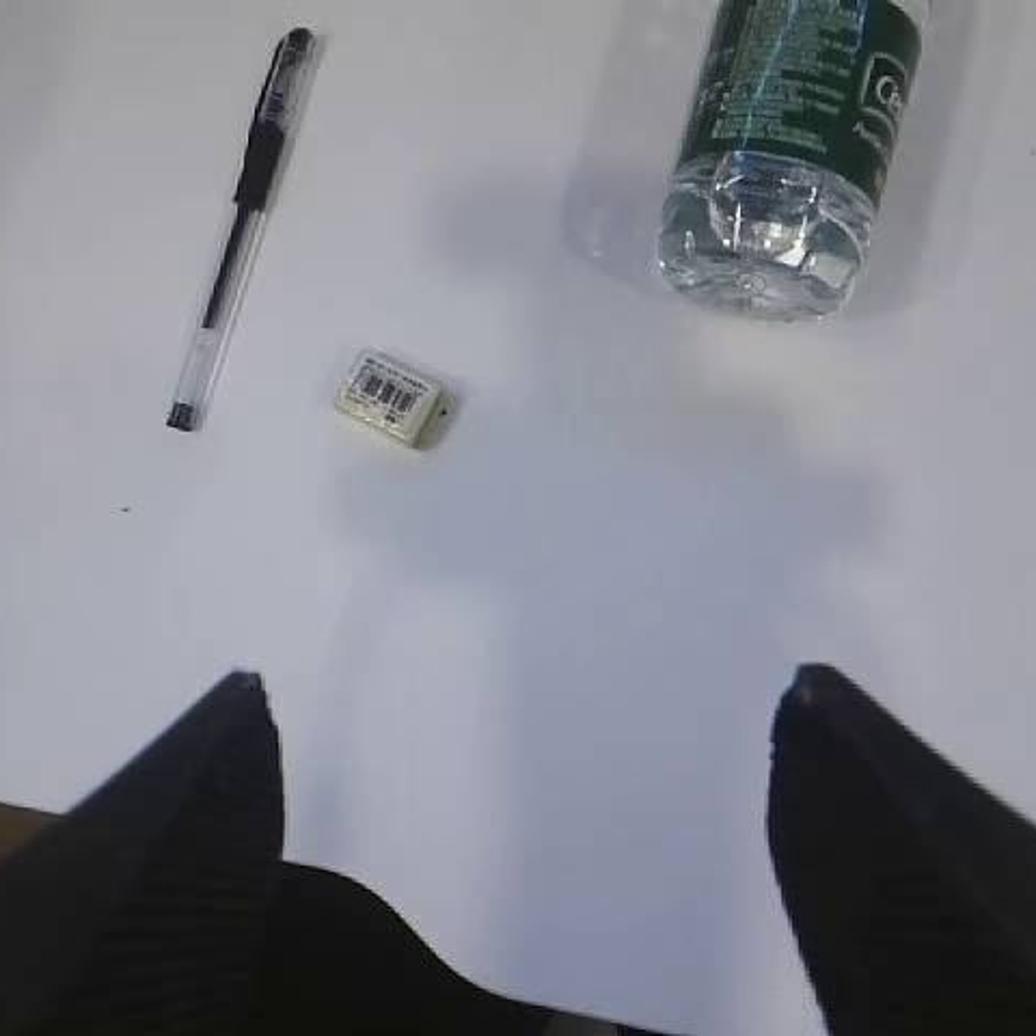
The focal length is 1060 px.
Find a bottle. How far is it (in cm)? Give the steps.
Position in the image: (771, 206)
Endpoints: (690, 119), (886, 172)
Span in pixels = sqrt((886 - 690)^2 + (172 - 119)^2) = 203 px
True span ≈ 5.7 cm
Distance = focal length * true span / span in pixels = 1060 * 5.7 / 203 = 29.8 cm
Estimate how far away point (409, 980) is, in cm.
32.8
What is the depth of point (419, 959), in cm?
32.8
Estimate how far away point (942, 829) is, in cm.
8.3
